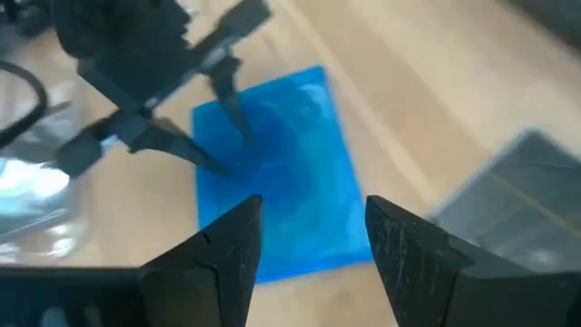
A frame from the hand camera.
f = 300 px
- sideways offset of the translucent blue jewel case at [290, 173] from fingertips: 1 centimetre to the left
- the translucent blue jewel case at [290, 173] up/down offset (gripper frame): down: 4 centimetres
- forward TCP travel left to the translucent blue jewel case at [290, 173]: 14 centimetres
